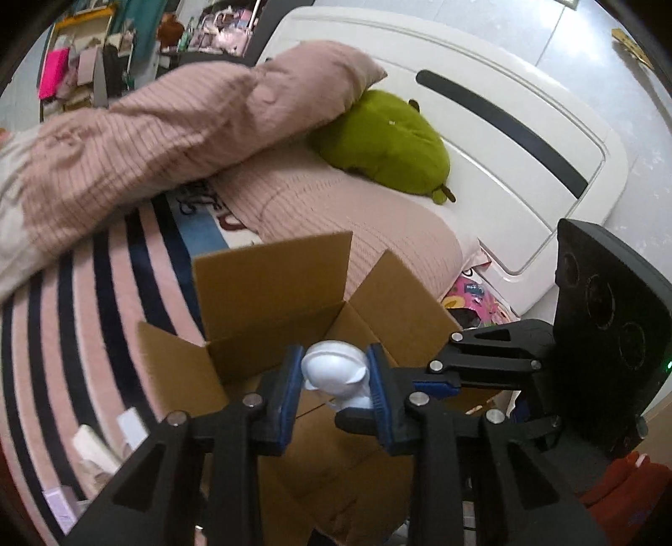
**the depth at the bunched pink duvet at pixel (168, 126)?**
about 26.7 centimetres

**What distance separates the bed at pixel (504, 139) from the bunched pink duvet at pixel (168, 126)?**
about 68.1 centimetres

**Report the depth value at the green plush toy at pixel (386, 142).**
about 46.1 centimetres

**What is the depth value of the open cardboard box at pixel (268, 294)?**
about 18.7 centimetres

